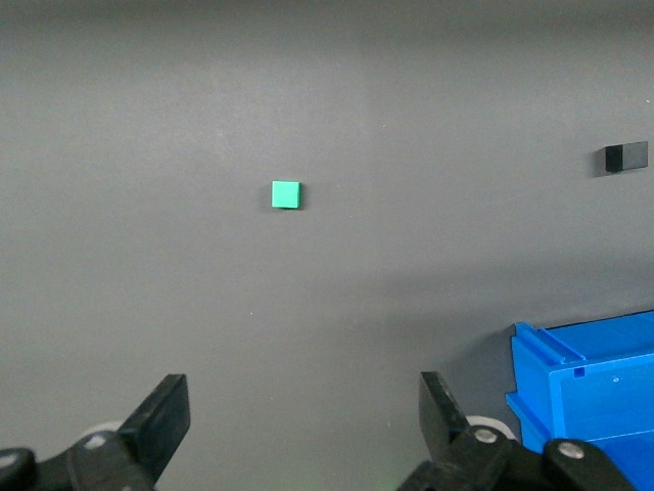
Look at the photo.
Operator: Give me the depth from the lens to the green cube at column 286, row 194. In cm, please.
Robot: Roughly 56.4 centimetres
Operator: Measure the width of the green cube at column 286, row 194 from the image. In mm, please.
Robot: Roughly 44 millimetres
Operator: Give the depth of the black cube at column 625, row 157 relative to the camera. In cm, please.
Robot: Roughly 56.0 centimetres
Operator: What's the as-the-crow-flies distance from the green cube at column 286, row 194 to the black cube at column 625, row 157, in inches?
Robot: Roughly 19.2 inches
